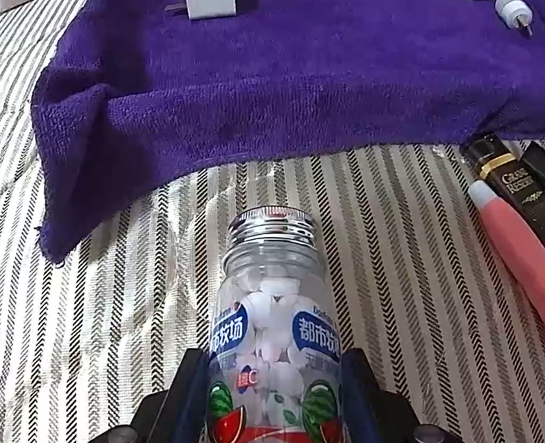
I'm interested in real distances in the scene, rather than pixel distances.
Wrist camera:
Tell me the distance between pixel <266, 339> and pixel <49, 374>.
Straight line: 9 cm.
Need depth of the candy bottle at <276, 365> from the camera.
The candy bottle at <276, 365> sits about 9 cm away.
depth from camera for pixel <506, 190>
Roughly 15 cm.
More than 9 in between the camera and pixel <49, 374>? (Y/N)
N
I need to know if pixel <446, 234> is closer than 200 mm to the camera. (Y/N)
Y
